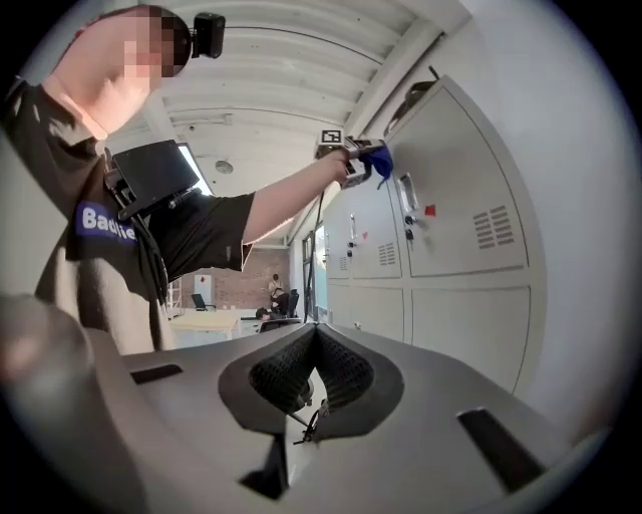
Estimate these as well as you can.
whether the surface at (x=210, y=347) is farther from the viewer than the surface at (x=373, y=142)
Write 1 for yes and 0 for no.
0

How far back from the lens is the surface at (x=330, y=294)? Roughly is fine. Write numbers in words.
Eighty-five centimetres.

distance from camera to the surface at (x=182, y=282)? Roughly is fine. Write numbers in words.
Three hundred thirteen centimetres.

What's nearer the camera in this picture, the surface at (x=220, y=151) or the surface at (x=247, y=185)?
The surface at (x=220, y=151).

Camera-to-surface at (x=260, y=173) range? Roughly is fine. Write numbers in words.
One hundred ninety-one centimetres.

